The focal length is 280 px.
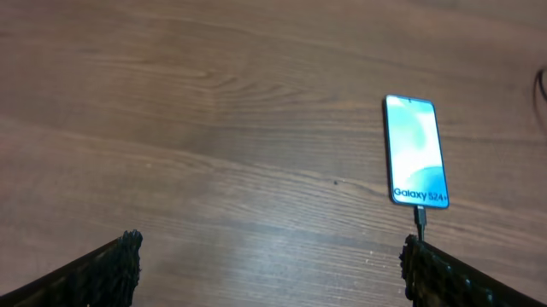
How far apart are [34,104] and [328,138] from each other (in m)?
0.364

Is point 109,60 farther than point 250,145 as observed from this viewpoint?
Yes

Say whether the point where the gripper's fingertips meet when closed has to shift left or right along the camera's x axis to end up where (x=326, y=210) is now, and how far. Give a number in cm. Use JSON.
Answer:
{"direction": "right", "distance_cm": 6.3}

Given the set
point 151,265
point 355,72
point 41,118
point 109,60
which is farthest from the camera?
point 355,72

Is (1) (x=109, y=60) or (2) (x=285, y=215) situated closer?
(2) (x=285, y=215)

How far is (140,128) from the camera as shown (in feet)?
1.105

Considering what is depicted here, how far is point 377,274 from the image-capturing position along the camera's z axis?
0.306 m

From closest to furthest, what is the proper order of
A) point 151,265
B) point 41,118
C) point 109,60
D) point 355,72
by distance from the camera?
point 151,265 → point 41,118 → point 109,60 → point 355,72

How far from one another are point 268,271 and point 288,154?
13.8cm

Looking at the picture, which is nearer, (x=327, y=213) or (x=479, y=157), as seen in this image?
(x=327, y=213)

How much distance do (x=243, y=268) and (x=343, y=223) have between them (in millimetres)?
124

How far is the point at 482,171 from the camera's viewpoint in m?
0.378

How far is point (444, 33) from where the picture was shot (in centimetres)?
48.4

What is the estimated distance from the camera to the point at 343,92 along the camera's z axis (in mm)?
401

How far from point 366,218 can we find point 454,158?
165 millimetres

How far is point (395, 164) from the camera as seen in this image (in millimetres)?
356

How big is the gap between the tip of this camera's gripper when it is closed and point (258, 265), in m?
0.217

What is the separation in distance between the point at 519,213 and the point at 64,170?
0.561 m

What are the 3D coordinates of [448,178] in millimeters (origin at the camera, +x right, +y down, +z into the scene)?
(232, 33, 367)

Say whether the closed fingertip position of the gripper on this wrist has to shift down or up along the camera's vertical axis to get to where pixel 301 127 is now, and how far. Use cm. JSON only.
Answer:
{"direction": "up", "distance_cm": 6.9}

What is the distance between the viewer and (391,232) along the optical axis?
0.328m

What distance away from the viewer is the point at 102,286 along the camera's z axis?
7.8cm

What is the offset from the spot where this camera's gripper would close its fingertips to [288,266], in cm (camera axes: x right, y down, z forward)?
(1.6, 8.7, 20.2)

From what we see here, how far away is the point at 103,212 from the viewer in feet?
0.964

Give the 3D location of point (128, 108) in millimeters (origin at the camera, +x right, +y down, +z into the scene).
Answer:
(-182, -57, 345)

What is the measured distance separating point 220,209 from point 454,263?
26.3cm

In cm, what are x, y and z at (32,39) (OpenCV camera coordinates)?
(-32.1, -15.3, 36.6)
